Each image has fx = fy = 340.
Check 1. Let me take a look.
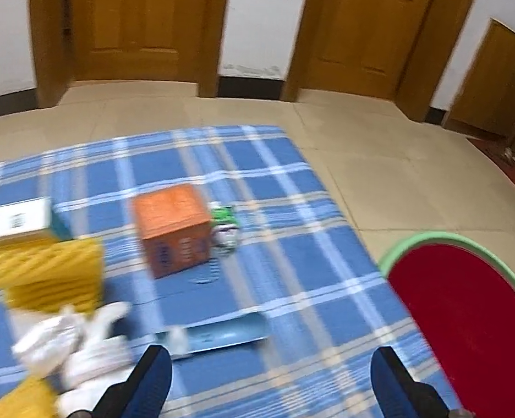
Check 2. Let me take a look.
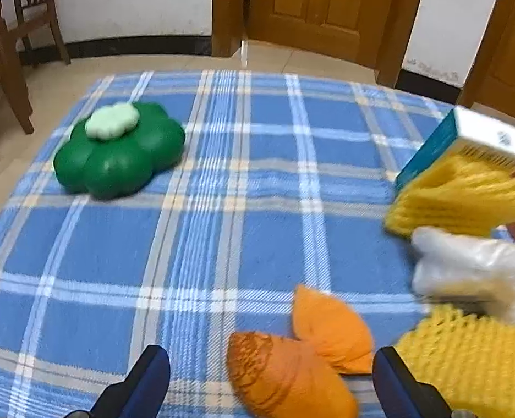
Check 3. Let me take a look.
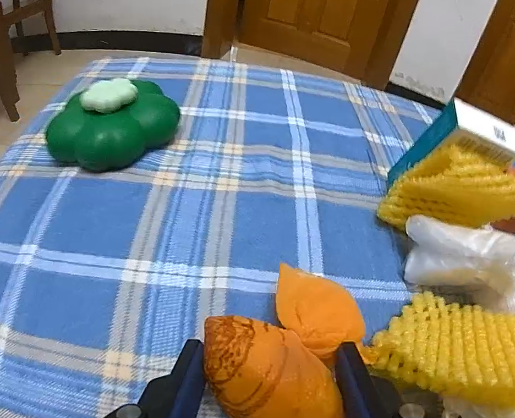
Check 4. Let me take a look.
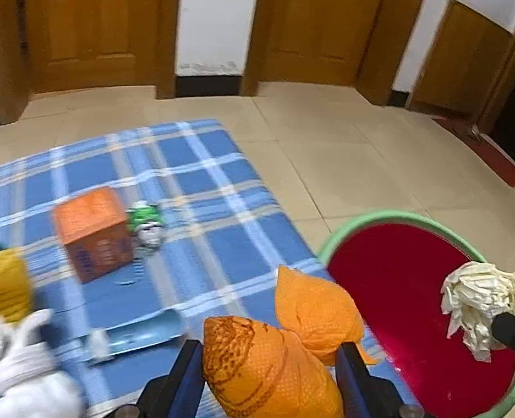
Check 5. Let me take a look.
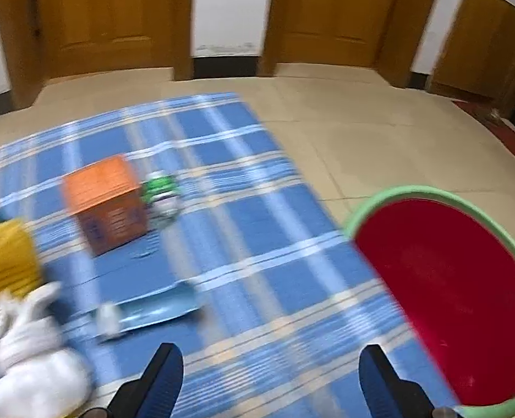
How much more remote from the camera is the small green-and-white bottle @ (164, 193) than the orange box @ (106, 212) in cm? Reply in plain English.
The small green-and-white bottle @ (164, 193) sits deeper in the scene than the orange box @ (106, 212), by 4 cm.
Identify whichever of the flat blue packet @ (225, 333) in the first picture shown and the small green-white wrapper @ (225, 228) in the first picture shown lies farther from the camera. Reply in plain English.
Looking at the flat blue packet @ (225, 333) in the first picture shown and the small green-white wrapper @ (225, 228) in the first picture shown, the one further back is the small green-white wrapper.
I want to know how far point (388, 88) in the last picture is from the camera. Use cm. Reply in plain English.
Seen from the camera, point (388, 88) in the last picture lies at a depth of 193 cm.
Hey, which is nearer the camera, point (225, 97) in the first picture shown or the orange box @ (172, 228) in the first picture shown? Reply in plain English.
Between point (225, 97) in the first picture shown and the orange box @ (172, 228) in the first picture shown, the one closer to the camera is the orange box @ (172, 228) in the first picture shown.
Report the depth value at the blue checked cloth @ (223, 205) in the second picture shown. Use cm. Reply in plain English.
The blue checked cloth @ (223, 205) in the second picture shown has a depth from the camera of 21 cm.
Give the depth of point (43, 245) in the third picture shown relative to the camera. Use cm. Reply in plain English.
The camera depth at point (43, 245) in the third picture shown is 16 cm.
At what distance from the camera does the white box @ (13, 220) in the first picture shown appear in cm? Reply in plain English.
The estimated depth of the white box @ (13, 220) in the first picture shown from the camera is 15 cm.
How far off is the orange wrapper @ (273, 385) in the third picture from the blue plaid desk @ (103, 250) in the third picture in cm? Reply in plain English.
In the real scene, the blue plaid desk @ (103, 250) in the third picture and the orange wrapper @ (273, 385) in the third picture are separated by 11 cm, point to point.
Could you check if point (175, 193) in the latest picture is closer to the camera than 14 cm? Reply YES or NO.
NO.
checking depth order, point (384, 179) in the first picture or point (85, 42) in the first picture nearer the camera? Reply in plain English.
Checking point (384, 179) in the first picture against point (85, 42) in the first picture, the one with less depth is point (384, 179) in the first picture.
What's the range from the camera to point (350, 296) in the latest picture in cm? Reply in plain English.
Along the camera's viewing axis, point (350, 296) in the latest picture is 21 cm out.
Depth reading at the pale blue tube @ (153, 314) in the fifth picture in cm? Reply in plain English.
From the lens, the pale blue tube @ (153, 314) in the fifth picture is about 18 cm away.
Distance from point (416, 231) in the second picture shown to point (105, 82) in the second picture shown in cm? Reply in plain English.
Point (105, 82) in the second picture shown and point (416, 231) in the second picture shown sit about 34 cm from each other.
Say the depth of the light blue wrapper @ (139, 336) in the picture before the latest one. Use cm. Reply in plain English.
Along the camera's viewing axis, the light blue wrapper @ (139, 336) in the picture before the latest one is 19 cm out.
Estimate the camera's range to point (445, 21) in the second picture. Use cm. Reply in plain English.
The range from the camera to point (445, 21) in the second picture is 127 cm.
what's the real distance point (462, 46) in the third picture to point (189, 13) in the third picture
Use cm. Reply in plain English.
Straight-line distance, point (462, 46) in the third picture to point (189, 13) in the third picture: 139 cm.
